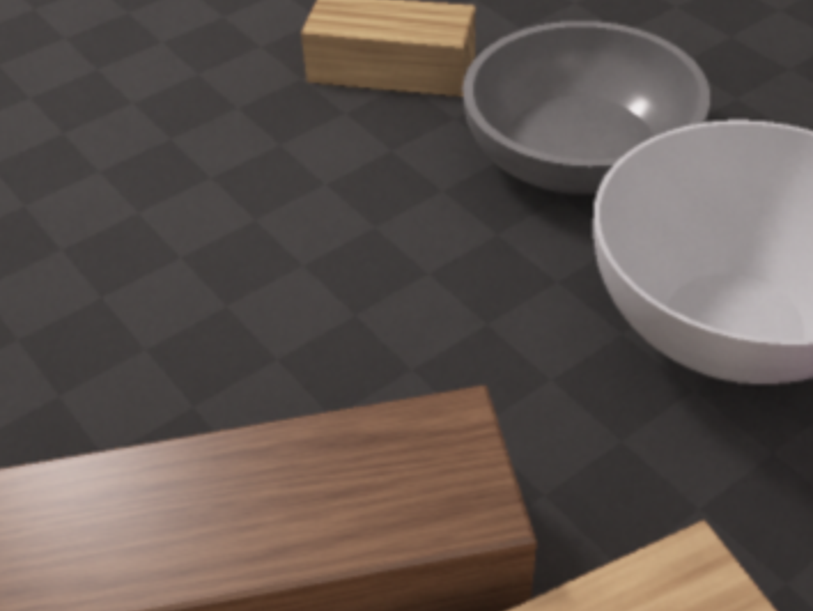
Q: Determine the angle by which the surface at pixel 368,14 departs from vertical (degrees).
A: 90
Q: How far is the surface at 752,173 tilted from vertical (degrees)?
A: 23
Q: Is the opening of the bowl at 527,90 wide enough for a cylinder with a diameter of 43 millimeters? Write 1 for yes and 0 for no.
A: 1
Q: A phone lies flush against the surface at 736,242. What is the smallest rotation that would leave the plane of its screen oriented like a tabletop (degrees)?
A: 43
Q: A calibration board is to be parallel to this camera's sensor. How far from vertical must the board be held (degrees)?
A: 45
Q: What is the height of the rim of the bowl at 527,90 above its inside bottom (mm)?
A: 25
